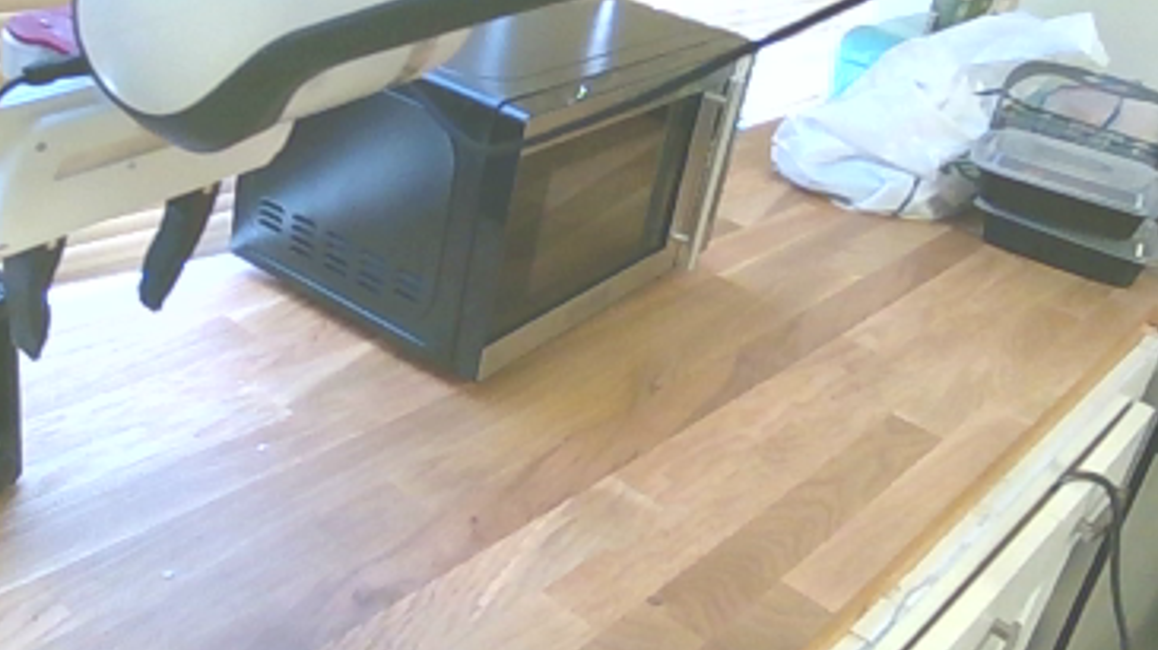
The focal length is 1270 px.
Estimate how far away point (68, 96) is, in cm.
57.4
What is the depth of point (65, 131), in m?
0.567
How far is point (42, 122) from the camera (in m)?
0.556
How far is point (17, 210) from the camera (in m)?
0.576
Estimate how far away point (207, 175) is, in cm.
68.2
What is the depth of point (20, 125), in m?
0.555
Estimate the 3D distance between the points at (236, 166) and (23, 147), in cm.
16.0
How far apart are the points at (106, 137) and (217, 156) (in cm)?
8.9
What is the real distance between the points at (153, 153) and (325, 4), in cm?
24.7
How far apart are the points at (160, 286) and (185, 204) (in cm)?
6.1
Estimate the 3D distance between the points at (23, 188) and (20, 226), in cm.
2.4
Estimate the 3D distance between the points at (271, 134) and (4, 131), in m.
0.179
